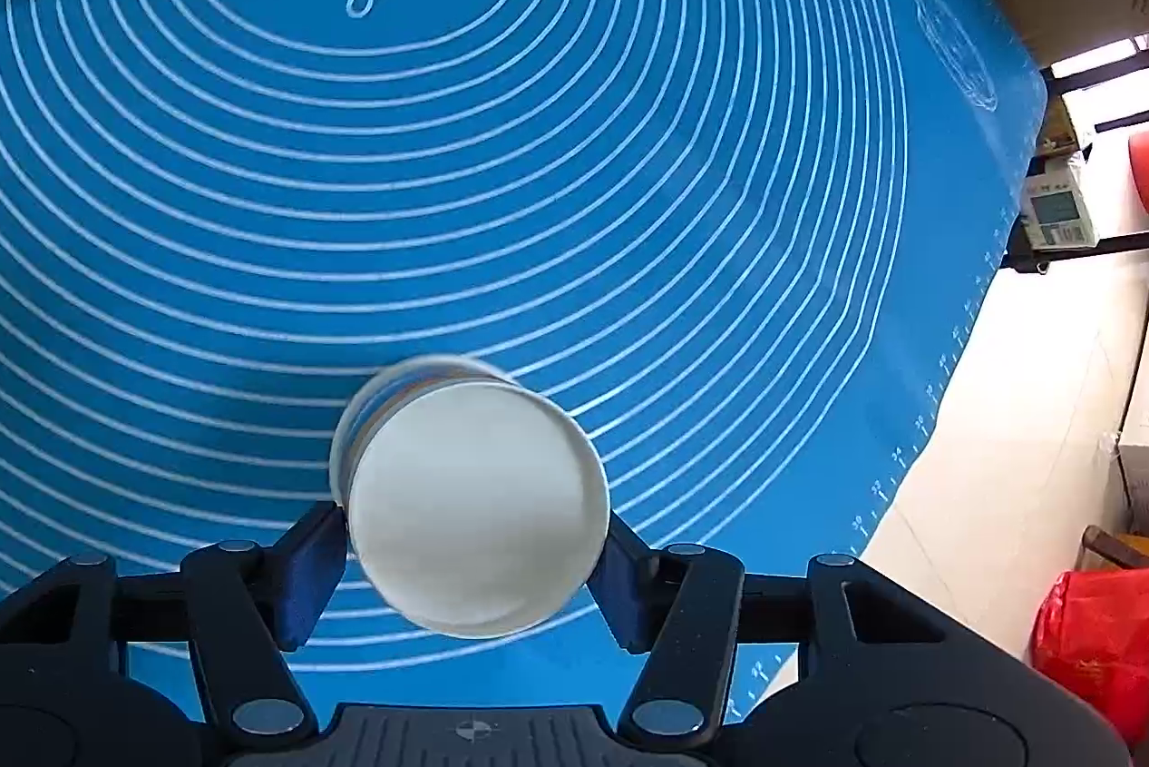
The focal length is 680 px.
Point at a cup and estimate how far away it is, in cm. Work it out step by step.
Location: (468, 486)
Opposite edges: (399, 611), (526, 389)
Apparent span = √((526 − 399)² + (611 − 389)²) = 256 px
Actual span ≈ 4.5 cm
Depth = focal length × actual span ÷ apparent span = 680 × 4.5 ÷ 256 = 12.0 cm
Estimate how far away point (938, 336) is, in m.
0.280
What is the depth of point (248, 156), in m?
0.201
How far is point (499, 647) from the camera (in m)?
0.220
